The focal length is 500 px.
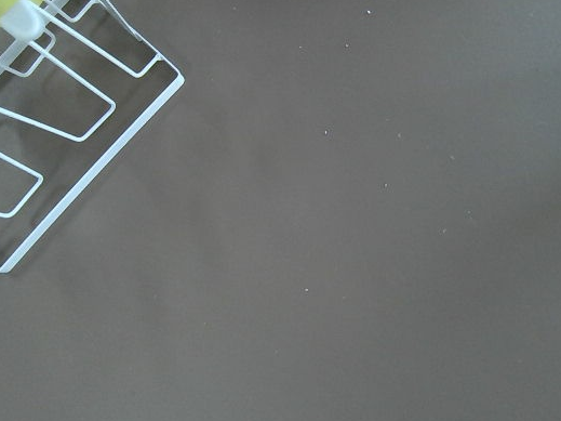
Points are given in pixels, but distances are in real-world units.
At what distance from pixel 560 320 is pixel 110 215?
0.367 metres

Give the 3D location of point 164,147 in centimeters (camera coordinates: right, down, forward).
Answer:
(-9.6, -5.2, 41.9)

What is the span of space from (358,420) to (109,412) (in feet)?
0.645

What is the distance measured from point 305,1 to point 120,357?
1.080ft

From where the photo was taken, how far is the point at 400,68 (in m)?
0.414

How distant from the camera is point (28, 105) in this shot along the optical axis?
43.0 cm

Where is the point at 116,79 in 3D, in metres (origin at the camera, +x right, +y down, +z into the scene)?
(-0.137, -0.109, 0.427)

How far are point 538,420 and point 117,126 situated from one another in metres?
0.409

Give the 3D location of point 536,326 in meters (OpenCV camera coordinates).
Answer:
(0.199, 0.090, 0.385)

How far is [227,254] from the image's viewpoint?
1.334 ft

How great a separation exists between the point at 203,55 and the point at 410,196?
20.7 cm

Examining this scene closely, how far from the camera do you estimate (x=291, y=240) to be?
404 mm

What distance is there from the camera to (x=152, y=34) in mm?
429

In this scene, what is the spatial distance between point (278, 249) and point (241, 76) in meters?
0.147

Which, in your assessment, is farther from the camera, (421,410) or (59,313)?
(59,313)

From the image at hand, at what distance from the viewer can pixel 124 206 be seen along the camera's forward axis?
416 mm

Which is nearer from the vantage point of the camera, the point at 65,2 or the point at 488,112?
the point at 488,112

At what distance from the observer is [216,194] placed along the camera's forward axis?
1.353ft

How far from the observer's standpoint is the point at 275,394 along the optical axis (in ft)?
1.288

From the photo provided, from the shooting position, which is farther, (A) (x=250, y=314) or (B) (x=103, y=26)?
(B) (x=103, y=26)

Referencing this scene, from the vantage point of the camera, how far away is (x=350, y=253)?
400mm
